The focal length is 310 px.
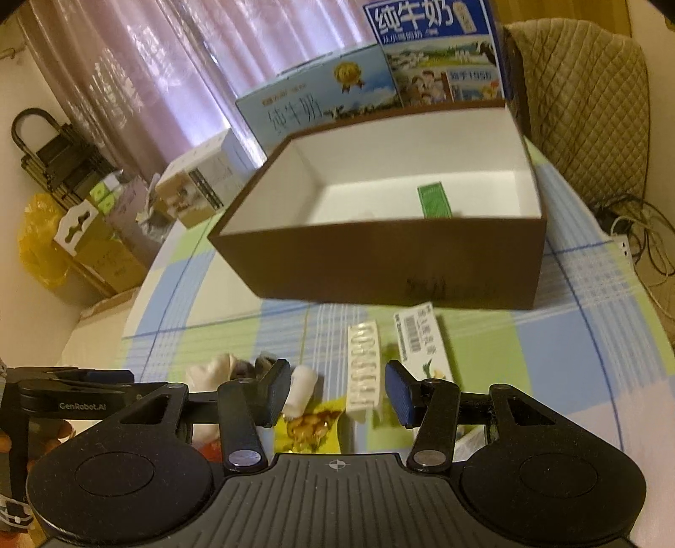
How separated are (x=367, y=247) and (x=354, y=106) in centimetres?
37.3

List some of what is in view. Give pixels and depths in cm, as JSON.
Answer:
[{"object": "yellow crinkly foil snack packet", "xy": [310, 425], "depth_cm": 26.8}]

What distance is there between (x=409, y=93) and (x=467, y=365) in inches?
20.49

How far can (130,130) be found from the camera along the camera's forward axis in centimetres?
135.4

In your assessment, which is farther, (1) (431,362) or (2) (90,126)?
(2) (90,126)

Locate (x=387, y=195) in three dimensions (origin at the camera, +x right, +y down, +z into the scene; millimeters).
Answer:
(76, -147, 461)

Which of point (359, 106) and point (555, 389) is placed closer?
point (555, 389)

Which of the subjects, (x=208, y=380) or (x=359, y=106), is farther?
(x=359, y=106)

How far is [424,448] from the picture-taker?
0.061m

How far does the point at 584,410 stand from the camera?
0.189m

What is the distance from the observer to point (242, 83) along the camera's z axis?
1.227 meters

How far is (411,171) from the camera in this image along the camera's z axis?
0.459 meters

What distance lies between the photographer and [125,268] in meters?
1.141

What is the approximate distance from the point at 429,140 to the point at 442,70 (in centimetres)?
18.8

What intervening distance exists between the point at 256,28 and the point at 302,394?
1512mm

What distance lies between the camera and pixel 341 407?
28.1 cm

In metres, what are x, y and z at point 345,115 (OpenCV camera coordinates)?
(0.014, -0.322, 0.512)

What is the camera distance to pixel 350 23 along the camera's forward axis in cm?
100.0
